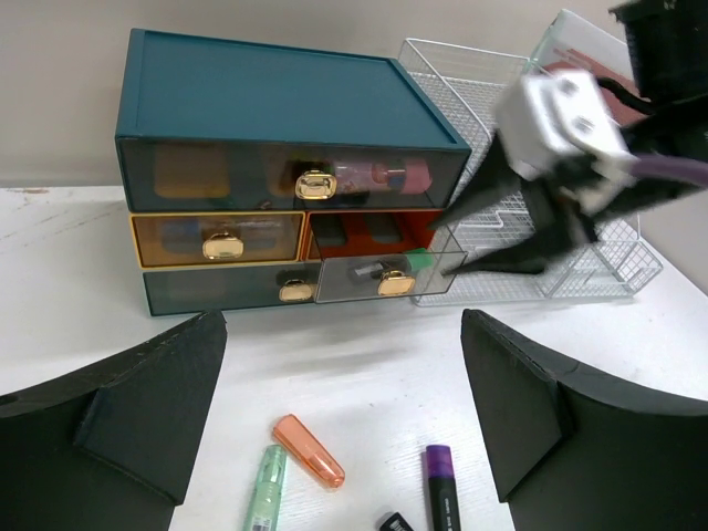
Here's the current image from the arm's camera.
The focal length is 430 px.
> Would a gripper nudging the bottom drawer @ [221, 290] straight to the image's closest side edge push it left or right?
Options: left | right
left
> Which half of the photo could be discarded by mistake without losing the part of the bottom drawer @ [221, 290], right or left?
Options: left | right
right
